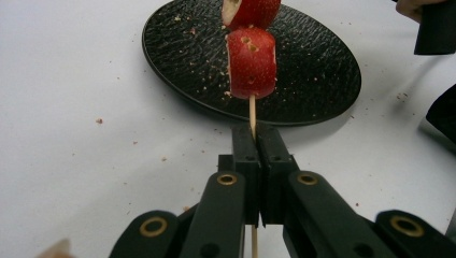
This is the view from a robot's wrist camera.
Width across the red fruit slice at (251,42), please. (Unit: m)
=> 0.019 m
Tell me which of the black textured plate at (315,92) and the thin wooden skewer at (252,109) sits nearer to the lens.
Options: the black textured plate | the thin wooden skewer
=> the thin wooden skewer
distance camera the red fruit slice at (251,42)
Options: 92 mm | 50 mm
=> 92 mm
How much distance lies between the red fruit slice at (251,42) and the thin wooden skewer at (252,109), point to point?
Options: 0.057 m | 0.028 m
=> 0.028 m
